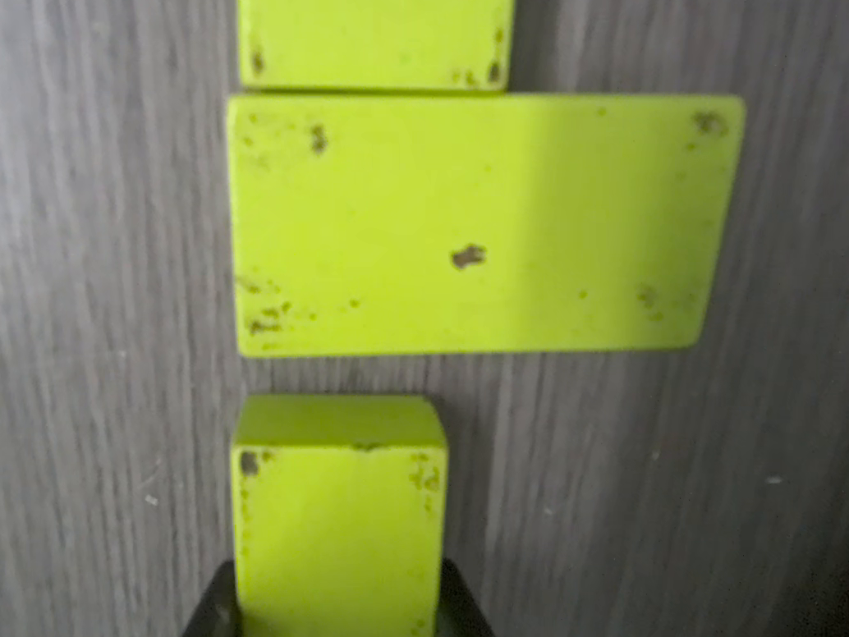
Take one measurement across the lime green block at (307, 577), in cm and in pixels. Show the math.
Physical size ≈ 2.9 cm
Edges: (235, 577), (440, 577)
Size in the image = 440 − 235 = 205 px
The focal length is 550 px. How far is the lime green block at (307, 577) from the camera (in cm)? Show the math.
Distance = focal length × physical size ÷ size in the image = 550 × 2.9 ÷ 205 = 7.8 cm
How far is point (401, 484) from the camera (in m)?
0.07
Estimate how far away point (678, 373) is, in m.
0.09
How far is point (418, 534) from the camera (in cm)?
7.5
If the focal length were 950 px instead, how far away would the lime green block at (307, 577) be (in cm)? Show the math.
Distance = focal length × physical size ÷ size in the image = 950 × 2.9 ÷ 205 = 13.4 cm
